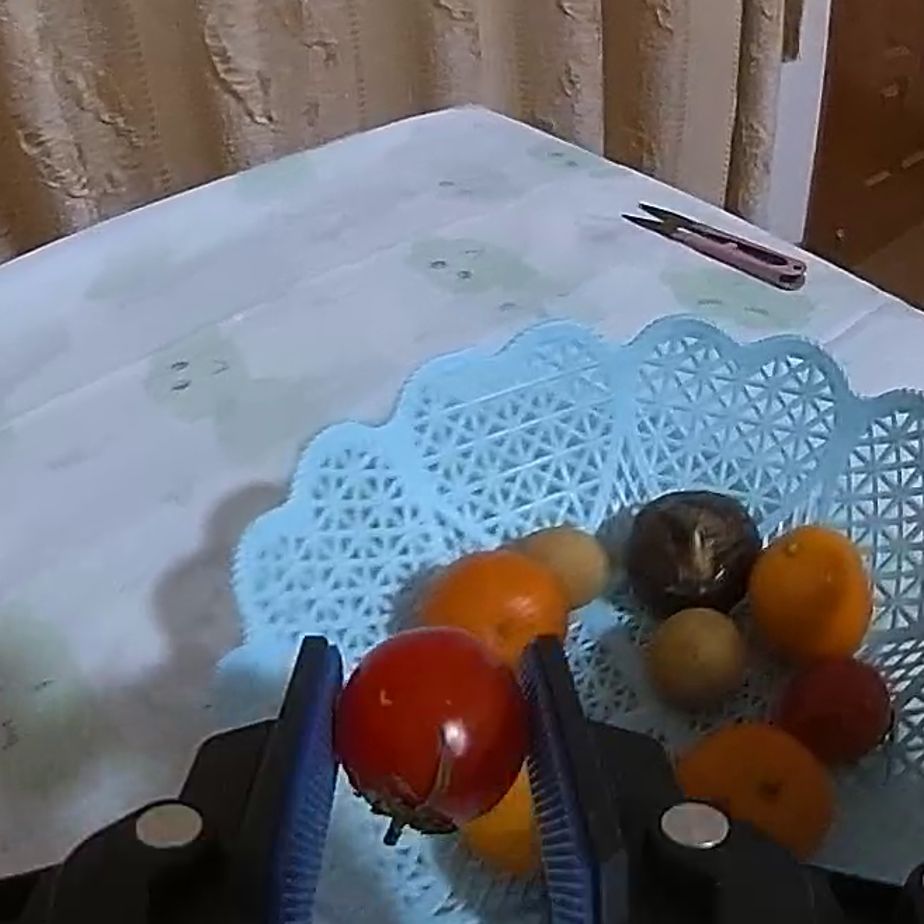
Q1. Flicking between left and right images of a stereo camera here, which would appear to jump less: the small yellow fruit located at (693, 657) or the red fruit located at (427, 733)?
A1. the small yellow fruit

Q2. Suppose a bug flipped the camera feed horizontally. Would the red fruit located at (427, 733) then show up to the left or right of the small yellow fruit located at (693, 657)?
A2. right

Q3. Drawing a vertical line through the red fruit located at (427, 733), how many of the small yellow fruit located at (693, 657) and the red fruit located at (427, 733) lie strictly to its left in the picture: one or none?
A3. none

